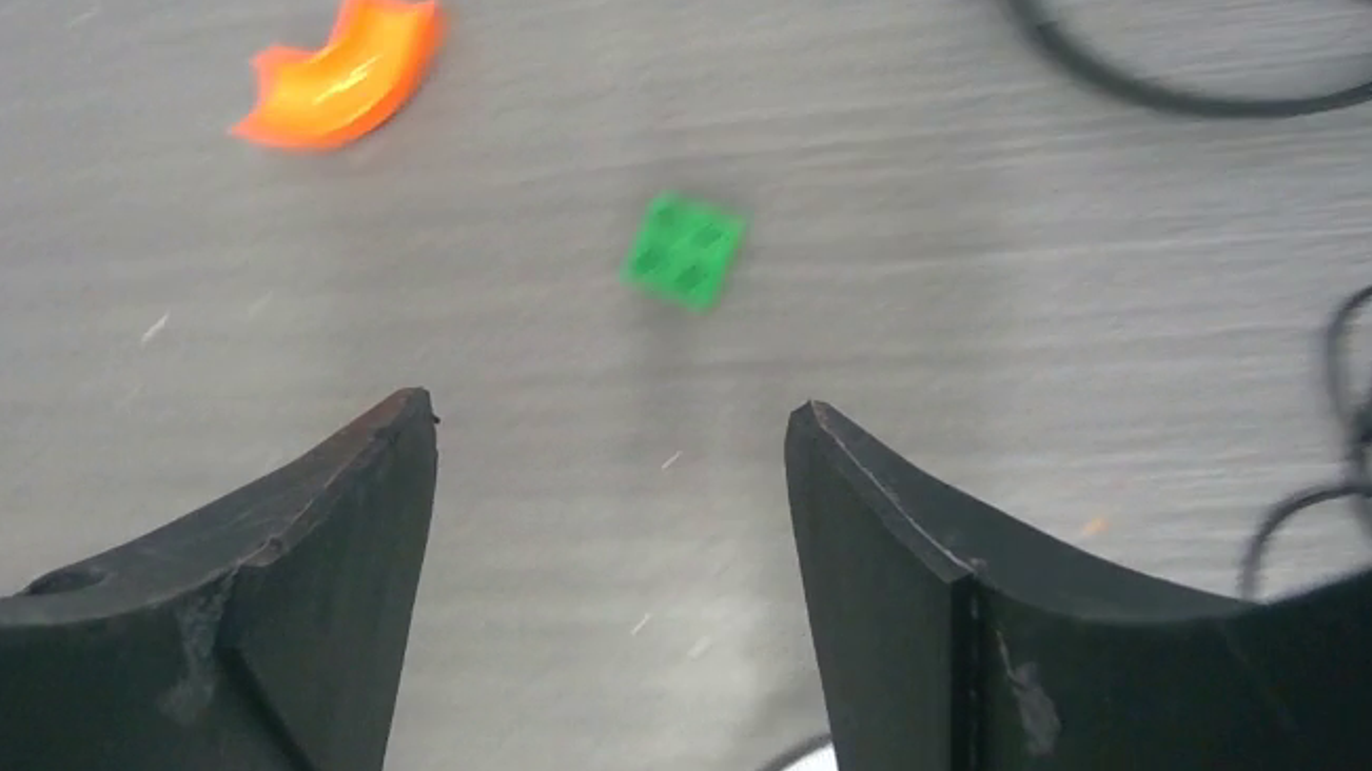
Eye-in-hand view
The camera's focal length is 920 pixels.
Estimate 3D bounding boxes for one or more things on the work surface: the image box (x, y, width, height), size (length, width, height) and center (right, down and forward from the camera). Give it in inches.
- green toy block: [624, 192, 122, 118]; [1.4, 1.4, 0.7]; [0.0, -1.8, 12.6] in

